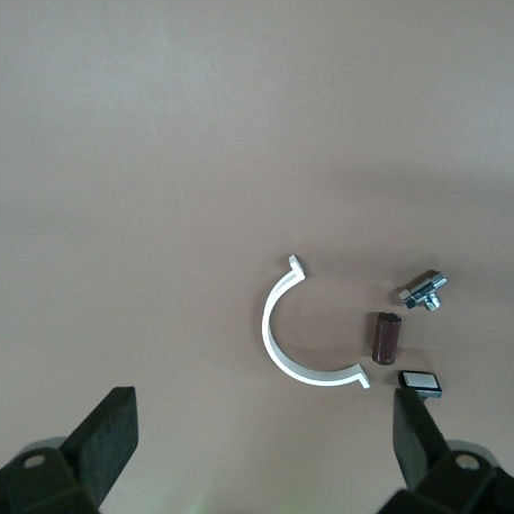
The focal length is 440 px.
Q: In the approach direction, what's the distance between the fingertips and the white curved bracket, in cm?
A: 39.3
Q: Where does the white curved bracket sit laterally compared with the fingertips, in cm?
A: right by 6.9
